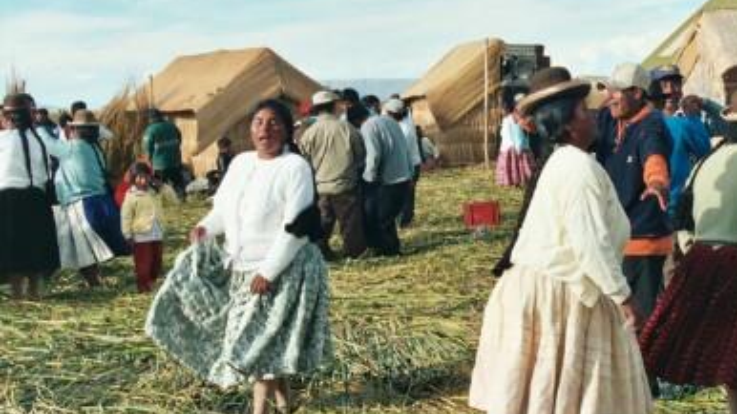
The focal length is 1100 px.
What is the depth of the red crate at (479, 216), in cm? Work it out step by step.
Edges: (463, 214), (500, 214)
Actual size ≈ 39.3 cm
Size in pixels = 500 - 463 = 37 px
Distance from the camera = focal length * actual size / size in pixels = 1100 * 39.3 / 37 = 1168.4 cm
